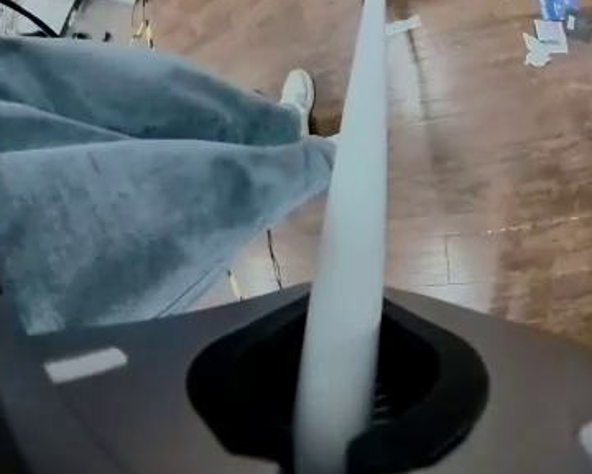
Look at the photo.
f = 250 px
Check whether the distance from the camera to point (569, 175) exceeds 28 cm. yes
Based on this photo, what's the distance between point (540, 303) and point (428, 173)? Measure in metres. My estimate is 0.560 m.
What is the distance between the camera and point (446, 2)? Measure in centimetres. Around 36.9 cm.
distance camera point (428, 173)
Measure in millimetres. Approximately 598 mm.
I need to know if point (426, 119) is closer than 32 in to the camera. yes
